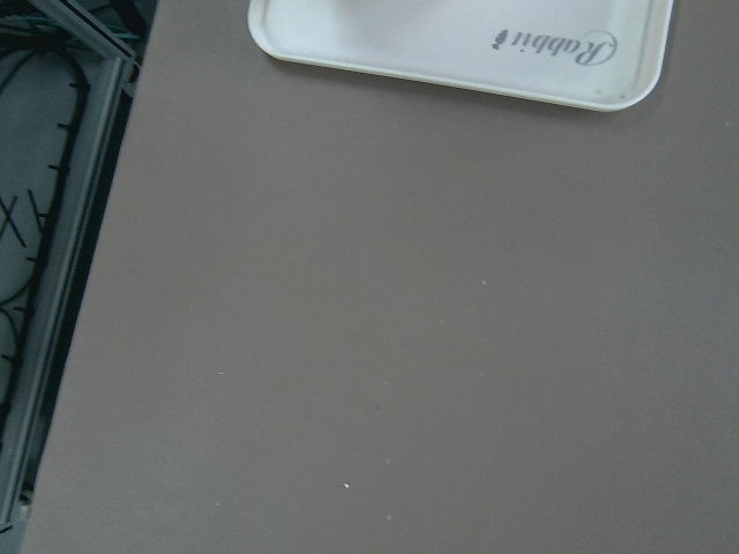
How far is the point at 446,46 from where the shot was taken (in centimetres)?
40.6

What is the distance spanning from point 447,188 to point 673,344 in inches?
7.48

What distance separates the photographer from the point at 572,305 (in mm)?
379

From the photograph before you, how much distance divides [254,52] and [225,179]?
0.351 feet

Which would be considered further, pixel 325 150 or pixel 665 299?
pixel 325 150

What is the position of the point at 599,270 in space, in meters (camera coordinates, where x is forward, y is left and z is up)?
(0.378, -0.161, 0.007)

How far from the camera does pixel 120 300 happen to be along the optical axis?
44.5 centimetres

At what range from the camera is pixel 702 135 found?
1.219 ft

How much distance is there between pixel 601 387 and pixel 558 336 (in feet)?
0.14

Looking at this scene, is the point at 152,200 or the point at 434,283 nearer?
the point at 434,283

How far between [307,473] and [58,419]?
0.22m

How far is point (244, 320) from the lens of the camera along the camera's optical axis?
42.4 cm

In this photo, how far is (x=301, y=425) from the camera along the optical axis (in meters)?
0.41

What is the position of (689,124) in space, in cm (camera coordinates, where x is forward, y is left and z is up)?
(37.4, -22.3, 10.9)

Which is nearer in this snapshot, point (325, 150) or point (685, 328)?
point (685, 328)

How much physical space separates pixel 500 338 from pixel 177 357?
0.25 meters

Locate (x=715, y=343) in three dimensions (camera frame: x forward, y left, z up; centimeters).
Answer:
(36.0, -23.2, -4.3)

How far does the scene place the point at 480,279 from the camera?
0.39 m

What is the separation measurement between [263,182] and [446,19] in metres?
0.19

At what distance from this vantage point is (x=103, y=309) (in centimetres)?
44.7

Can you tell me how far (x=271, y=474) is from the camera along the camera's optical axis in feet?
1.34
